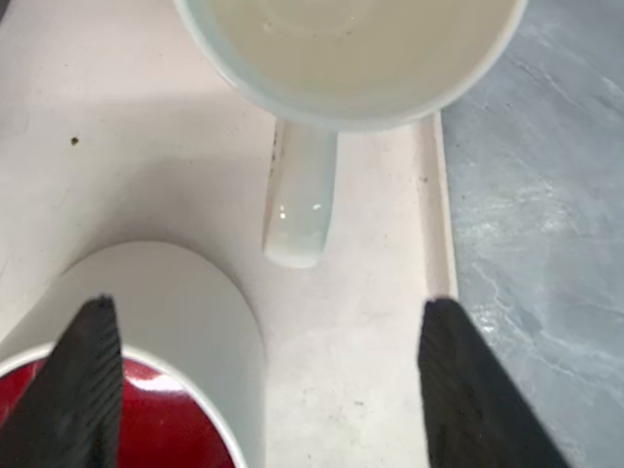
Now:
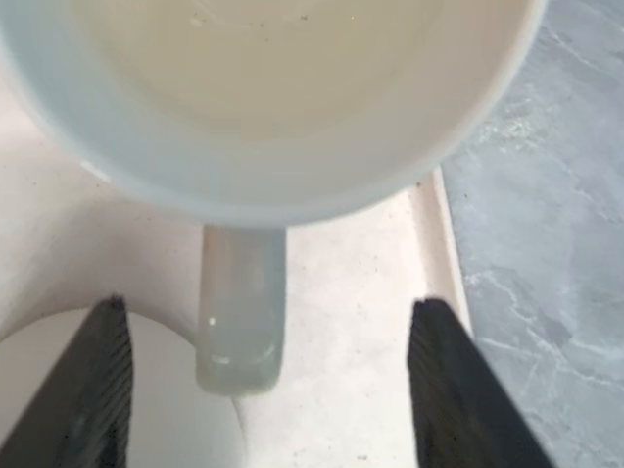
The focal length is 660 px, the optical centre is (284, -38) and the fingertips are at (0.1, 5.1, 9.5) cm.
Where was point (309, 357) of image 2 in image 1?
[324, 311]
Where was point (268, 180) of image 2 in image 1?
[330, 109]
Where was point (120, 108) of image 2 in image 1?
[235, 53]
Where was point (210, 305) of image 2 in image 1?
[281, 191]
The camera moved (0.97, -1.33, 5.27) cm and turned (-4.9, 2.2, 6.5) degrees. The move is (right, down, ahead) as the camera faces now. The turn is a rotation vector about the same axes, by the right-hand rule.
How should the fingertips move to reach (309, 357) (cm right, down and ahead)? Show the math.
Same point in image 1: (324, 311)
Lens distortion: small
Corrected for the turn = (324, 311) rotated by (4.9, -2.2, -6.5) degrees = (332, 236)
Parallax in y = 236 - 357 = -121 px
Pixels from centre = 236 - (-38) = 274 px
Depth = (focal length * move down - pixels from centre * move ahead) / parallax = (660 * (-1.33) - 274 * 5.27) / (-121) = (-877.8 - 1443.98) / (-121) = -2321.78 / (-121) = 19.2 cm
Right of the camera: about 0.7 cm
Down from the camera: about 10.7 cm
Offset = (right, down, depth) - fingertips = (0.7, 10.7, 19.2) - (0.1, 5.1, 9.5) = (0.6, 5.6, 9.7) cm
If I closed now, would that point be between the fingertips? no
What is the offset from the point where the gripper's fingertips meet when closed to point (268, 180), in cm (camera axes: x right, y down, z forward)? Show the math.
Same point in image 1: (330, 109)
Lens distortion: small
Corrected for the turn = (330, 109) rotated by (4.9, -2.2, -6.5) degrees = (317, 46)
Parallax in y = 46 - 180 = -134 px
Pixels from centre = 46 - (-38) = 84 px
Depth = (focal length * move down - pixels from centre * move ahead) / parallax = (660 * (-1.33) - 84 * 5.27) / (-134) = (-877.8 - 442.68) / (-134) = -1320.48 / (-134) = 9.9 cm
Right of the camera: about -0.2 cm
Down from the camera: about 3.0 cm
Offset = (right, down, depth) - fingertips = (-0.2, 3.0, 9.9) - (0.1, 5.1, 9.5) = (-0.3, -2.1, 0.4) cm
If I closed now, would that point be between the fingertips? maybe
